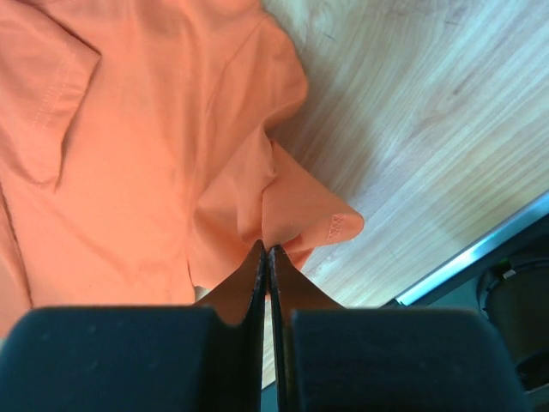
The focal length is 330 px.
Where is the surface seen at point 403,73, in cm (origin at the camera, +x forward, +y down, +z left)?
(16.5, -6.5, -6.6)

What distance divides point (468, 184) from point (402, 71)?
0.074m

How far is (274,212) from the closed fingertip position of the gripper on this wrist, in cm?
1.7

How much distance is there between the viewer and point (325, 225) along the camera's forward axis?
15.7cm

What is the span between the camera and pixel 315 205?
15.6 centimetres

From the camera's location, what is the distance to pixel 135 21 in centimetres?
18.5

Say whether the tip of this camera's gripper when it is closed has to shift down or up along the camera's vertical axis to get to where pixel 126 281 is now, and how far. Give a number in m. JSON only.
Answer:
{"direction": "down", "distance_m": 0.058}

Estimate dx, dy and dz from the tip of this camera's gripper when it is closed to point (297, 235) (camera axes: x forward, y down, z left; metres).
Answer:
(0.000, -0.006, -0.013)

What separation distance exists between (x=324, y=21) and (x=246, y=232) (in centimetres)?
11.1

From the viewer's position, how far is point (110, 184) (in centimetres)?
26.8

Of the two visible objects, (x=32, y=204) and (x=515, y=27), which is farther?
(x=32, y=204)

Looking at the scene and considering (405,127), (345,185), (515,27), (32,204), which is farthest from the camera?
(32,204)

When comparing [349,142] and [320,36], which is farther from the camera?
[349,142]

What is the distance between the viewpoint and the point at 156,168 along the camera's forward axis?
245mm

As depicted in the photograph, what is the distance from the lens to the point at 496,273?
0.192m

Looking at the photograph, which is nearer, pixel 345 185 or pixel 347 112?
pixel 347 112

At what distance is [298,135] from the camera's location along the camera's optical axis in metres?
0.199

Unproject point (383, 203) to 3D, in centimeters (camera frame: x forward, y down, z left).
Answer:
(20.8, 0.0, -7.1)

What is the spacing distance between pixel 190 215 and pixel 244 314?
19.7 cm

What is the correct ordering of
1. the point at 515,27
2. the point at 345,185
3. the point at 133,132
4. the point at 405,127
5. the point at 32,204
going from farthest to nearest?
the point at 32,204 → the point at 133,132 → the point at 345,185 → the point at 405,127 → the point at 515,27

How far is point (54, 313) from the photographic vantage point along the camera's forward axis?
0.034 meters

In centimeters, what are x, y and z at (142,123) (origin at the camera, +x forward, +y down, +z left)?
(22.7, -5.6, 8.8)

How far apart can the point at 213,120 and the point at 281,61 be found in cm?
5.7

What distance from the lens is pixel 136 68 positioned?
0.205 meters

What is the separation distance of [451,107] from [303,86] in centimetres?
7.6

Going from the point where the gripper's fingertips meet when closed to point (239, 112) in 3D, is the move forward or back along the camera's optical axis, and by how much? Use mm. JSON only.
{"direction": "forward", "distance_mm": 52}

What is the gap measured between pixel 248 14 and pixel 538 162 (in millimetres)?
166
